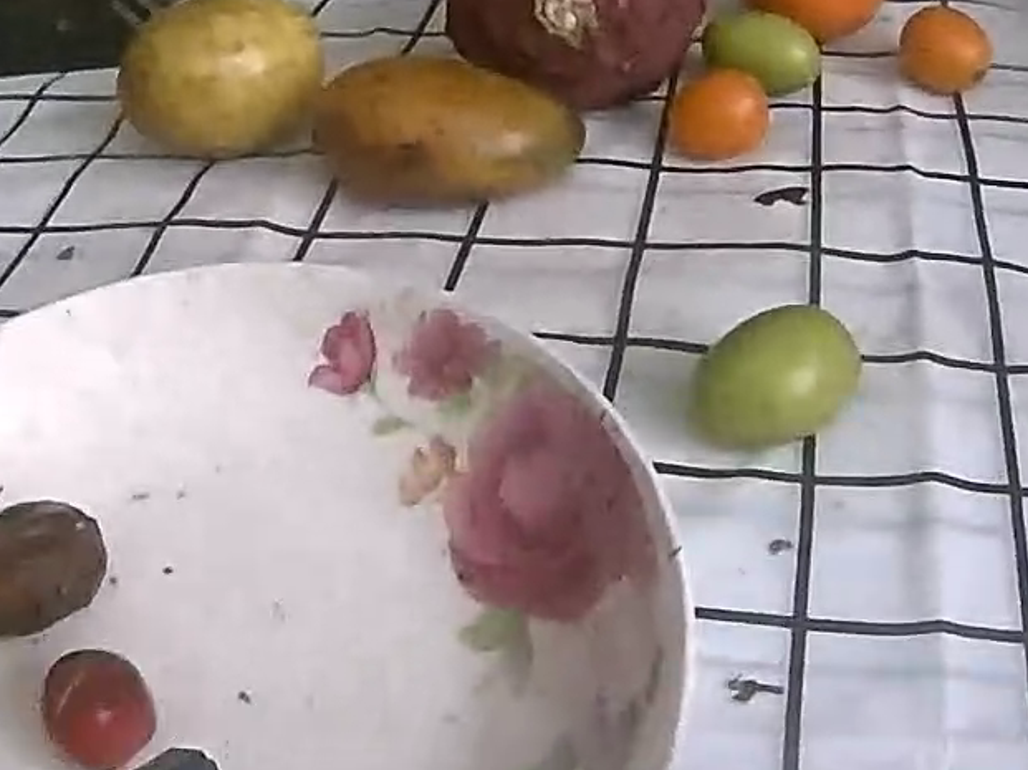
Which of the green fruit seen at (x=777, y=375) or the small red fruit seen at (x=98, y=711) could be slid right, as the camera sees it, without getting any closer to the other? -> The green fruit.
Suppose the image is mirrored top-to-bottom; is the yellow round fruit seen at (x=222, y=68) then positioned higher in it than the small red fruit seen at (x=98, y=711)? -> No.
If the green fruit seen at (x=777, y=375) were pushed directly away from the dark brown fruit seen at (x=24, y=570), would it move to the right or left in the image? -> Right.
Would it be correct to say the small red fruit seen at (x=98, y=711) sits farther from the lens than the brown mango? -> No.
If this shot were displayed unmirrored, unlike a selfie preview, is the dark brown fruit seen at (x=24, y=570) on the right or left of the brown mango? -> Left.
If the yellow round fruit seen at (x=222, y=68) shifted slightly left in the frame, would the horizontal distance between the yellow round fruit seen at (x=222, y=68) and the brown mango shrink? -> No.
